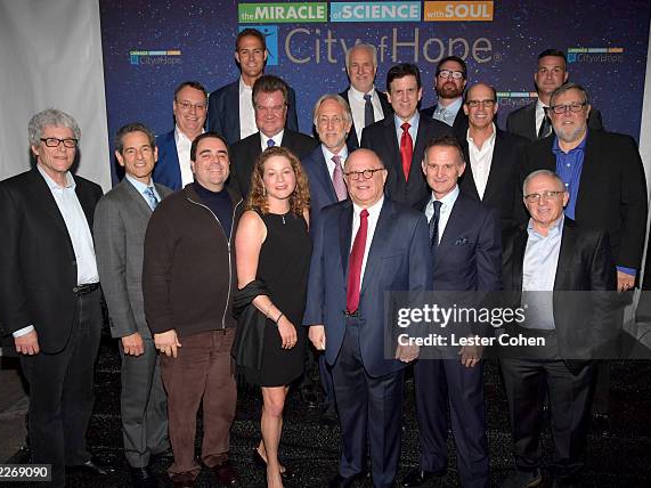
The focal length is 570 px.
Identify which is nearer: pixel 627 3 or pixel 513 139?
pixel 513 139

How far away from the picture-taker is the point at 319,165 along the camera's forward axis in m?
3.56

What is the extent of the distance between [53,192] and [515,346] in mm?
2667

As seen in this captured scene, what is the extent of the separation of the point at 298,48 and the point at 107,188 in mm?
2214

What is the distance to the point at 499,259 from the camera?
296 cm

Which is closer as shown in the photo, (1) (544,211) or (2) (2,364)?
(1) (544,211)

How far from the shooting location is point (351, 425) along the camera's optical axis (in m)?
3.12

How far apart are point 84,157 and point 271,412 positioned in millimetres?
3440

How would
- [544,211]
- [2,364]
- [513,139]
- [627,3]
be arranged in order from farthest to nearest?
[2,364]
[627,3]
[513,139]
[544,211]

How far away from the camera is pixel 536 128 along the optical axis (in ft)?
13.9

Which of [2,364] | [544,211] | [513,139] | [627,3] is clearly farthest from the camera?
[2,364]

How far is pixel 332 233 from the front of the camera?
9.76ft

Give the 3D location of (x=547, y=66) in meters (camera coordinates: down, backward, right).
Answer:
(-1.31, -4.19, 1.64)

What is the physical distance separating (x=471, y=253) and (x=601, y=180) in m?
1.14

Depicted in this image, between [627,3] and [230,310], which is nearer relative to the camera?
[230,310]

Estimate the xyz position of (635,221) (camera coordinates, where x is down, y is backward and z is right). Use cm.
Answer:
(-14, -346, 189)

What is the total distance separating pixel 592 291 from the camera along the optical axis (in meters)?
2.87

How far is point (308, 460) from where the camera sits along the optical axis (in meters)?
3.53

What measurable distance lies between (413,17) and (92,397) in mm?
3844

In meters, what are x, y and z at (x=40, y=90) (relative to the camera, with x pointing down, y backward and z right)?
(-1.41, -5.18, -2.62)

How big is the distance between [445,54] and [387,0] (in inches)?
26.4

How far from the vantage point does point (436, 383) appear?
313 centimetres

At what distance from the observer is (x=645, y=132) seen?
4.72 meters
